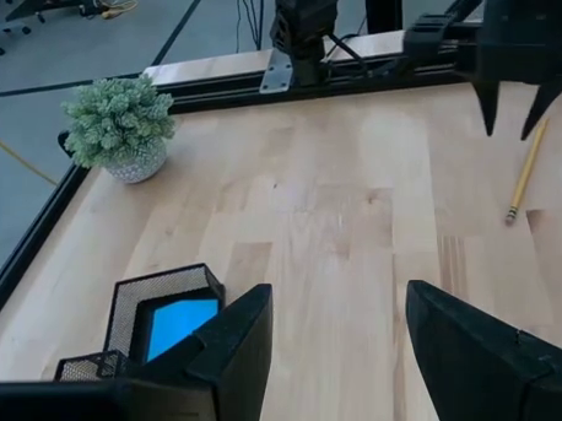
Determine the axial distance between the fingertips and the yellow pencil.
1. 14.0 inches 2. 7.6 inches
1
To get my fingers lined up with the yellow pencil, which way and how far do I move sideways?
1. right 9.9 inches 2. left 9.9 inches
1
